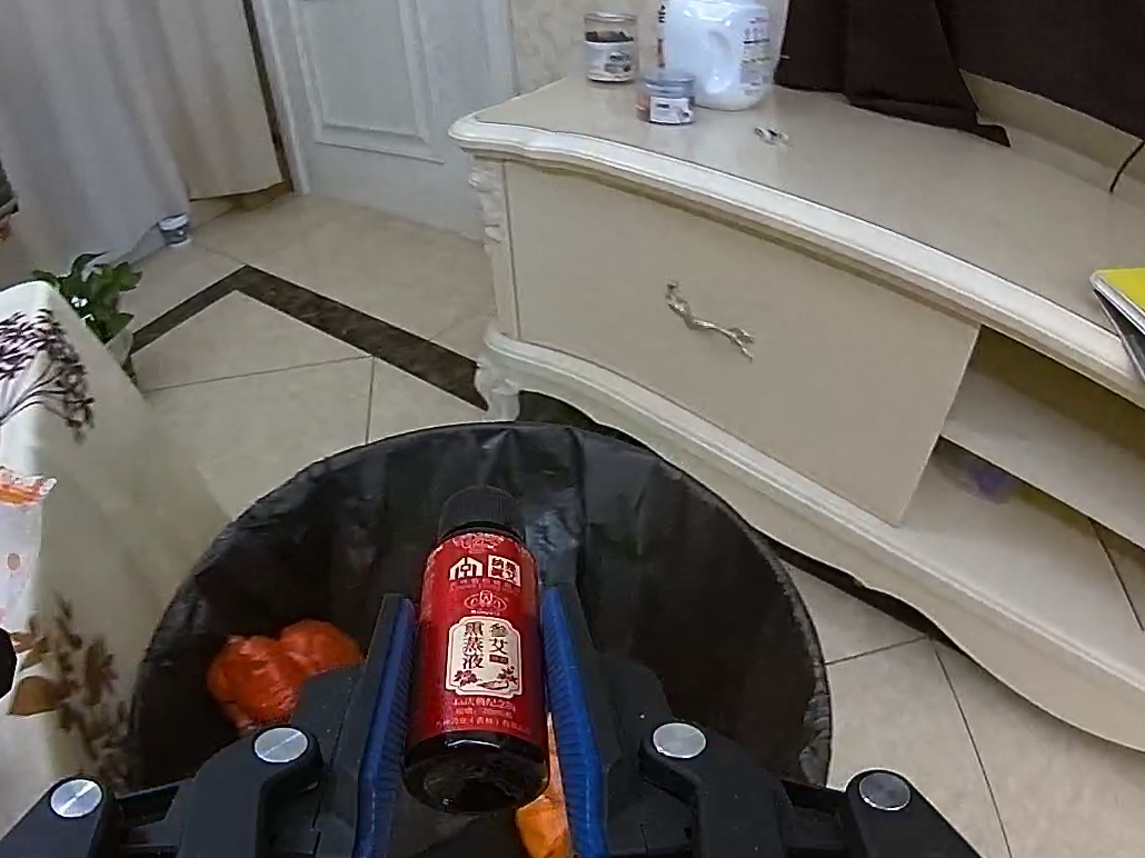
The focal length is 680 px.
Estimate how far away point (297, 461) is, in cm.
114.5
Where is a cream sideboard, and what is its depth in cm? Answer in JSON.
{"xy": [859, 292], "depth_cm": 55.5}
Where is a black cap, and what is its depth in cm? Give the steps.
Location: (483, 508)
Edge pixels: (442, 513), (522, 514)
Span in pixels = √((522 - 442)² + (514 - 513)²) = 80 px
Real span ≈ 1.6 cm
Distance from the camera = focal length × real span / span in pixels = 680 × 1.6 / 80 = 13.6 cm
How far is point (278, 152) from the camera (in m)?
1.959
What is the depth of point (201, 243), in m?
1.885
